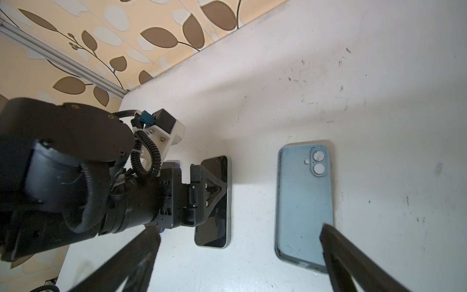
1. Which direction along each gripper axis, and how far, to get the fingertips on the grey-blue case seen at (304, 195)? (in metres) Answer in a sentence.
The gripper should go 0.092 meters right, 0.076 meters down and 0.113 meters forward.
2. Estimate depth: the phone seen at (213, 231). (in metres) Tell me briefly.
Somewhere near 0.285 meters.
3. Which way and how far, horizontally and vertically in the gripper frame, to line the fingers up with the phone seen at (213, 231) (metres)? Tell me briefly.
Move 0.044 meters left and 0.168 meters down.
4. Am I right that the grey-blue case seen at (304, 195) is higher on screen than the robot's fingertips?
Yes.
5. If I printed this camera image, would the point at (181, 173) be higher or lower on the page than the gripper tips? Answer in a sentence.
The point at (181, 173) is higher in the camera image.
